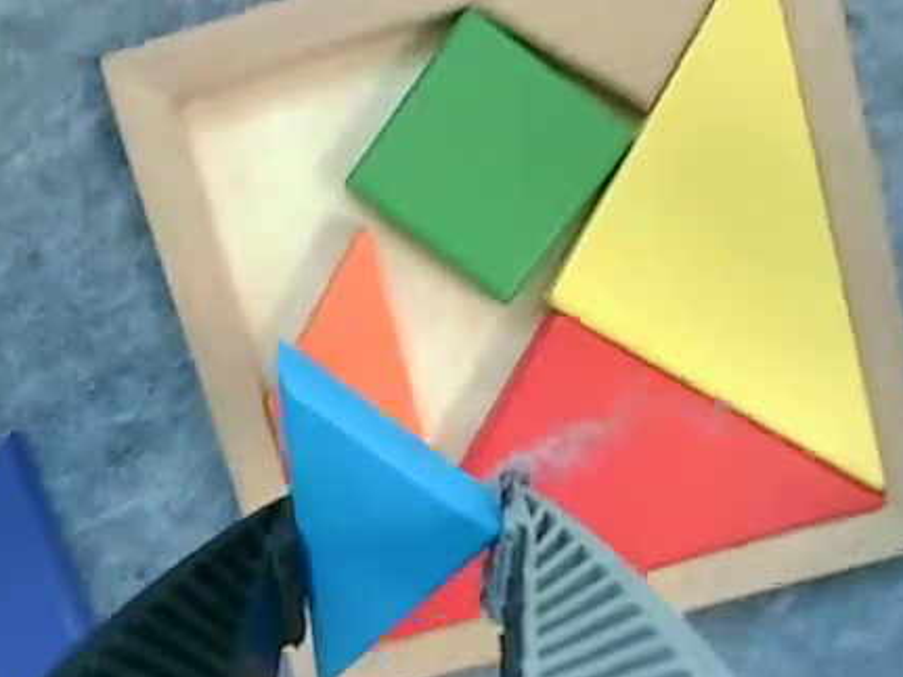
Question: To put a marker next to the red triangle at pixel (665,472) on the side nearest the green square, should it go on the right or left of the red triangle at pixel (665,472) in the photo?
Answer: left

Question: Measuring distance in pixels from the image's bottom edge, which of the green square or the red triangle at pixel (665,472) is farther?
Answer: the green square

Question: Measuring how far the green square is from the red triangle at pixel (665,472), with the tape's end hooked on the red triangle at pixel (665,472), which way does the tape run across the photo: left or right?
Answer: left

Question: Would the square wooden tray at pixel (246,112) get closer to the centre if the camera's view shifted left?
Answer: yes

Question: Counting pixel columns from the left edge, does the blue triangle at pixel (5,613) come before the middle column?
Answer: yes

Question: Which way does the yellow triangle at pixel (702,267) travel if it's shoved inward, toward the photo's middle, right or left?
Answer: left

